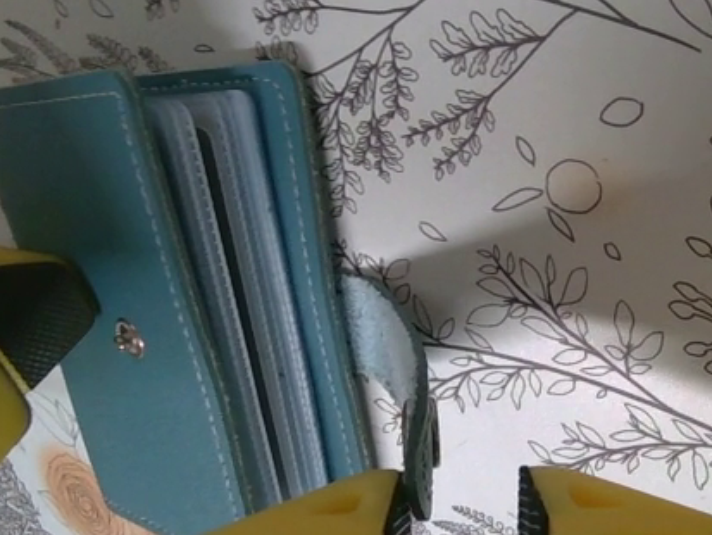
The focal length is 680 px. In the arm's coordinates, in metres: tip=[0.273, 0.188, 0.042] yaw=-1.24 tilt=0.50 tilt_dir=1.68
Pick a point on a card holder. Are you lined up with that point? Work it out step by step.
Card holder: pixel (90, 259)
Where the gripper would land: (546, 390)
Offset right in the picture ~ -0.088 m
Offset up in the picture ~ 0.019 m
Picture right, in the arm's axes = (cos(yaw), sin(yaw)) = (cos(-1.24), sin(-1.24)) = (0.325, -0.946)
Picture up, in the arm's axes = (-sin(yaw), cos(yaw)) = (0.946, 0.325)
Move = offset right * picture right + offset up * picture up = -0.088 * (0.325, -0.946) + 0.019 * (0.946, 0.325) = (-0.011, 0.089) m
Goal = tip + move = (0.273, 0.188) + (-0.011, 0.089) = (0.262, 0.277) m
Length of the move = sqrt((-0.011)**2 + 0.089**2) = 0.090 m
Lined up (within 0.02 m)? 0.090 >= 0.02, so no
